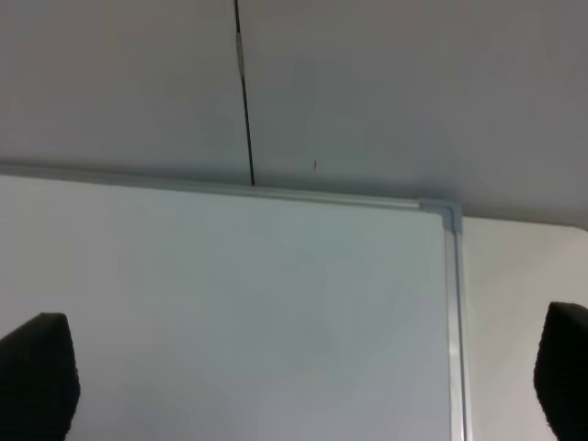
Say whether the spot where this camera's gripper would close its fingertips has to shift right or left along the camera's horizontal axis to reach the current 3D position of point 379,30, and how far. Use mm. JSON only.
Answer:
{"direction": "right", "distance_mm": 66}

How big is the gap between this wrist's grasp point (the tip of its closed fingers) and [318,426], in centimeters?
38.6

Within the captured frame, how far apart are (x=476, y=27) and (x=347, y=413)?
13.25 inches

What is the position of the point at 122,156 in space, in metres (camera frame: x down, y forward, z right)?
(-0.075, 0.654, -0.202)

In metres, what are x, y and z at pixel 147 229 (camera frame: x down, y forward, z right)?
(0.009, 0.628, -0.166)

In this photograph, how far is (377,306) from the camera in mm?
560

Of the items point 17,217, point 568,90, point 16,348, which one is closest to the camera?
point 16,348

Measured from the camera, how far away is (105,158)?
66.2cm

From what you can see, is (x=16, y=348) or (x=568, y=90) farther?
(x=568, y=90)

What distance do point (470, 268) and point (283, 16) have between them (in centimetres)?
32.0

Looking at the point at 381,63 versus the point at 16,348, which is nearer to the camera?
the point at 16,348

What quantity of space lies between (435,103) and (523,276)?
20.9 centimetres

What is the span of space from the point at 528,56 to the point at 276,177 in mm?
295

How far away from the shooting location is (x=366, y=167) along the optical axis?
0.610 metres

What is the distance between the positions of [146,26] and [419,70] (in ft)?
0.787

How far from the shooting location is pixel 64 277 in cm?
58.1

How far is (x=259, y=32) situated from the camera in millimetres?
479

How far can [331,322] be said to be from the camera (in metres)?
0.547

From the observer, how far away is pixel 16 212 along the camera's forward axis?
64.2cm

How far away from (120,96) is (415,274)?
0.353m

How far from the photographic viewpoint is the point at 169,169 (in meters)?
0.663

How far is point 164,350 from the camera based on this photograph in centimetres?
52.5

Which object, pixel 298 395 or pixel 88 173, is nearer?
pixel 298 395

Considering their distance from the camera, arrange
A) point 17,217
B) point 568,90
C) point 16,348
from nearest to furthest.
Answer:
point 16,348
point 568,90
point 17,217

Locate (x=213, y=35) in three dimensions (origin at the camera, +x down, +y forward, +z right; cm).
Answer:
(-16.1, 48.8, -7.1)

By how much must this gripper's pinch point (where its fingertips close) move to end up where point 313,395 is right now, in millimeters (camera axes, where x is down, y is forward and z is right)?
(124, 376, 13)

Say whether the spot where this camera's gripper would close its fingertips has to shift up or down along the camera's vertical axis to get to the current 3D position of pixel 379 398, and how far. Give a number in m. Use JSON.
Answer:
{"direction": "down", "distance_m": 0.126}
